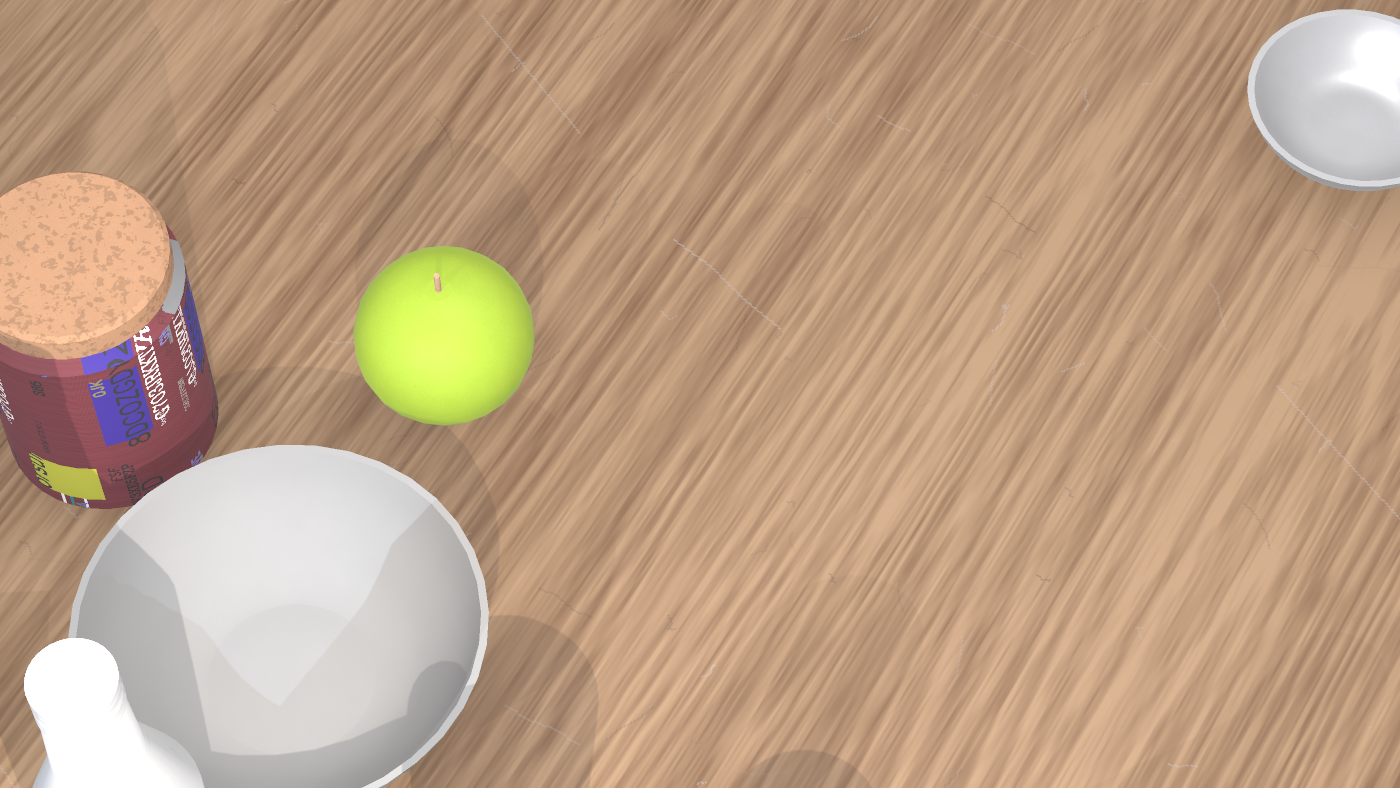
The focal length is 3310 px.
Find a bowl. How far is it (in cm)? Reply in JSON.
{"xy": [290, 617], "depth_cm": 132.0}
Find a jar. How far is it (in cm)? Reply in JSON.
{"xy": [98, 342], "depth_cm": 125.0}
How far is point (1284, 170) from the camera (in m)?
1.438
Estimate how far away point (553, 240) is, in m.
1.420
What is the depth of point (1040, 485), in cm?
135.5
